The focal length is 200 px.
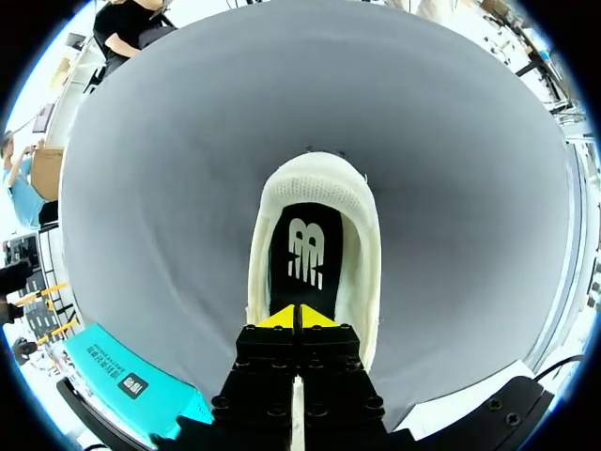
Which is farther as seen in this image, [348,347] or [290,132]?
[290,132]

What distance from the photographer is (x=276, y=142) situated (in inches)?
7.00

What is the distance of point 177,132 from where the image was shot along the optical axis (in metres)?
0.189

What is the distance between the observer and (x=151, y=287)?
21.9 cm

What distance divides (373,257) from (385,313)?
13.1 cm

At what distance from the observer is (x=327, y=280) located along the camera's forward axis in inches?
5.15

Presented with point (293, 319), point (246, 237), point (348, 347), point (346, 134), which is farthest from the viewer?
point (246, 237)

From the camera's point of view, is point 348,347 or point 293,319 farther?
point 293,319

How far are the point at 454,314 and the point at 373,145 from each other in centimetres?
22.5

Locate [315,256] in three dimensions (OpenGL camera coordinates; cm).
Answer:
(1.1, -1.7, -13.1)

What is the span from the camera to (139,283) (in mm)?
222

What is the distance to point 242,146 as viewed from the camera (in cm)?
18.2

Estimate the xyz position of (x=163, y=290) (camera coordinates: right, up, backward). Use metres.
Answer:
(-0.183, -0.083, -0.215)

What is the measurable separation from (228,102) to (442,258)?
0.290 meters

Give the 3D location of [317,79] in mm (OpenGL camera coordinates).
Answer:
(20, 159, -165)

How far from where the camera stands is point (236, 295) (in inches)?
7.92

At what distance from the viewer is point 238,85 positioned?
0.572ft

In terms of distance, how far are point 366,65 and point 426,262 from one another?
0.227 meters

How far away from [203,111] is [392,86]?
0.215 meters

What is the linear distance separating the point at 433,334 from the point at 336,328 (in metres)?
0.202

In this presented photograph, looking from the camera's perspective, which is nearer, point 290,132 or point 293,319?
point 293,319

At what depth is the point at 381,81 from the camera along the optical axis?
0.515 feet

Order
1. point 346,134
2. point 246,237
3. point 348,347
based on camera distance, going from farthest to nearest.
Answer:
point 246,237 → point 346,134 → point 348,347
